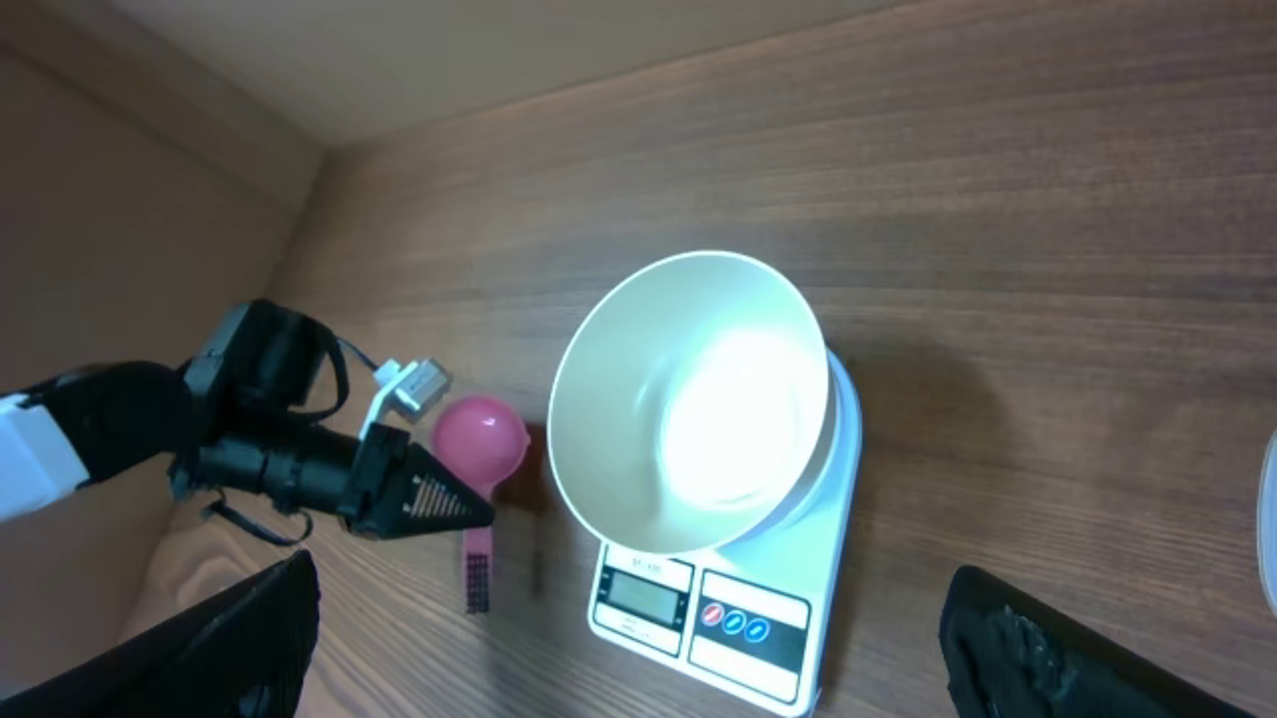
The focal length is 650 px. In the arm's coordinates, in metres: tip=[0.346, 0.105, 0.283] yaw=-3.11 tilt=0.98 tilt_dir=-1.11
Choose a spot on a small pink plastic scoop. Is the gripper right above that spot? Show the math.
Small pink plastic scoop: pixel (481, 439)
Where the gripper would land: (945, 637)
Offset right in the image ≈ -0.287 m
Offset up in the image ≈ 0.135 m
Image right, in the arm's axes = (cos(yaw), sin(yaw)) = (cos(-3.11), sin(-3.11)) = (-1.000, -0.032)
Image up, in the arm's axes = (-sin(yaw), cos(yaw)) = (0.032, -1.000)
Move = offset right · image right + offset up · image up = -0.287 · (-1.000, -0.032) + 0.135 · (0.032, -1.000) = (0.291, -0.126) m
Target = tip + move = (0.346, 0.105) + (0.291, -0.126) = (0.637, -0.021) m
Distance to move = √(0.291² + (-0.126)²) = 0.317 m
Lined up (within 0.02 m)? 0.317 ≥ 0.02, so no
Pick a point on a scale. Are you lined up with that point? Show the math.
Scale: pixel (721, 609)
Where the gripper would land: (945, 637)
Offset right in the image ≈ -0.115 m
Offset up in the image ≈ 0.016 m
Image right, in the arm's axes = (cos(yaw), sin(yaw)) = (cos(-3.11), sin(-3.11)) = (-1.000, -0.032)
Image up, in the arm's axes = (-sin(yaw), cos(yaw)) = (0.032, -1.000)
Move = offset right · image right + offset up · image up = -0.115 · (-1.000, -0.032) + 0.016 · (0.032, -1.000) = (0.116, -0.012) m
Target = tip + move = (0.346, 0.105) + (0.116, -0.012) = (0.462, 0.093) m
Distance to move = √(0.116² + (-0.012)²) = 0.117 m
Lined up (within 0.02 m)? 0.117 ≥ 0.02, so no
